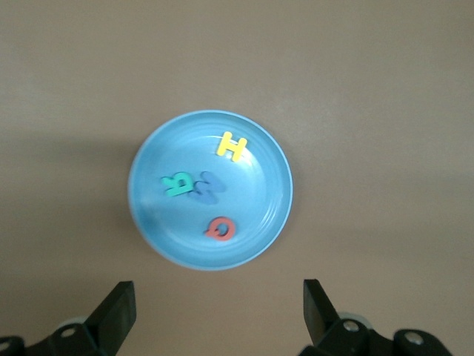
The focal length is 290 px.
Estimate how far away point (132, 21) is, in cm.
33.8
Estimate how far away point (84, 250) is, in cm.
36.9
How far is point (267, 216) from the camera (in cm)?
37.2
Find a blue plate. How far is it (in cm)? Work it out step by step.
Location: (209, 209)
Edge pixels: (129, 190), (292, 190)
Size in pixels = 292 - 129 = 163 px
Real size: about 19.6 cm
Depth = focal length * real size / size in pixels = 290 * 19.6 / 163 = 34.9 cm
